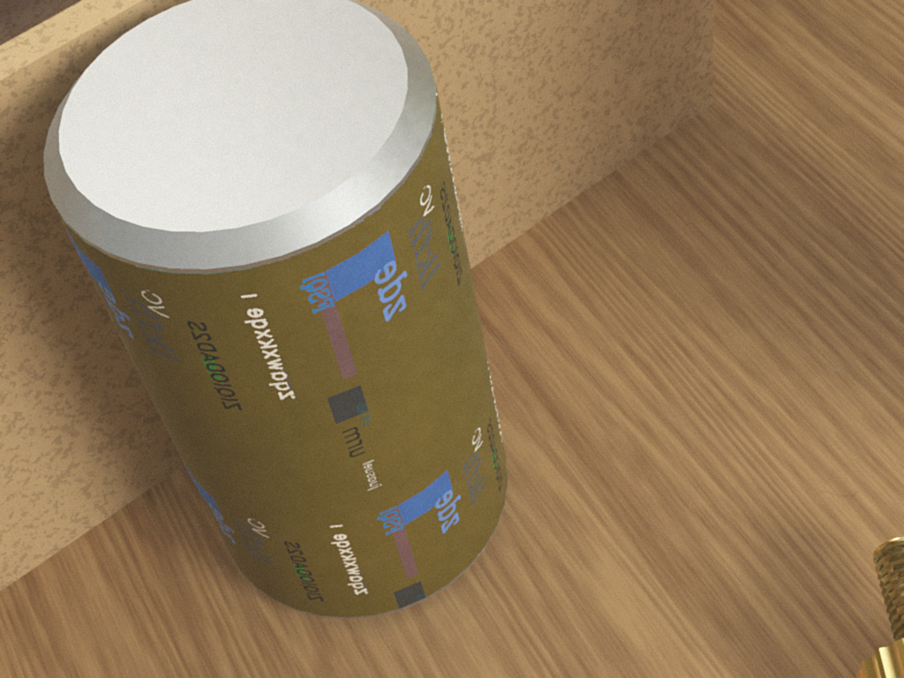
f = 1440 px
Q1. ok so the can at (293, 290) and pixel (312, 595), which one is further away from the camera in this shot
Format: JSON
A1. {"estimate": "pixel (312, 595)"}

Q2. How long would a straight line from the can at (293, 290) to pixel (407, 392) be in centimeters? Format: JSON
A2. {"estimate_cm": 4.0}

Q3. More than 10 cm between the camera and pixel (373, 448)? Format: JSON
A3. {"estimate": true}

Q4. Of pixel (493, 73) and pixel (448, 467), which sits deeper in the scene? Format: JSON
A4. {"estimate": "pixel (493, 73)"}

